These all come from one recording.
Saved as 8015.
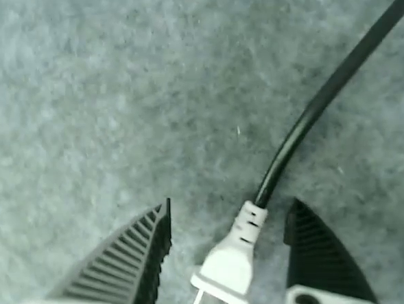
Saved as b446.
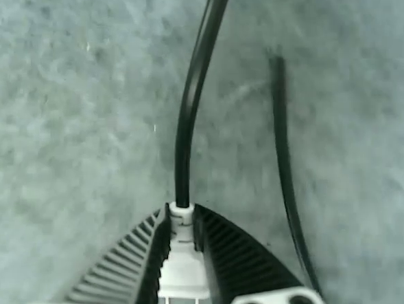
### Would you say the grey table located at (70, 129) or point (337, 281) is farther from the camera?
point (337, 281)

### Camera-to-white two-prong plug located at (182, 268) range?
about 12.6 cm

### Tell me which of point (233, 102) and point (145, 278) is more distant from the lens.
point (233, 102)

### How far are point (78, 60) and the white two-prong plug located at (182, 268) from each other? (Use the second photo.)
about 9.4 cm

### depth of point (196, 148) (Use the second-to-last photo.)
about 12.6 cm

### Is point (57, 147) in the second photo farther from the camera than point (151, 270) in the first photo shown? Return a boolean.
true

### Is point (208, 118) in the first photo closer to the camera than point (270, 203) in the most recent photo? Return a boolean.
true

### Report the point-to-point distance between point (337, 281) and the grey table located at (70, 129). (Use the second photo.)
about 14.9 cm

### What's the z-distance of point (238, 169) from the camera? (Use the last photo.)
about 14.2 cm

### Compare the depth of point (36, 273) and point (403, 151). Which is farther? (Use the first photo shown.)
point (36, 273)

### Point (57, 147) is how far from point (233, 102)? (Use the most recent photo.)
about 7.8 cm

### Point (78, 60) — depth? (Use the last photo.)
about 12.6 cm

